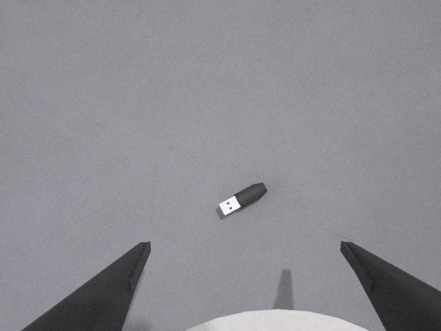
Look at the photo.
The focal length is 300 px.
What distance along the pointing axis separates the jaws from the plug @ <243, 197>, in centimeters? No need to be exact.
6 centimeters

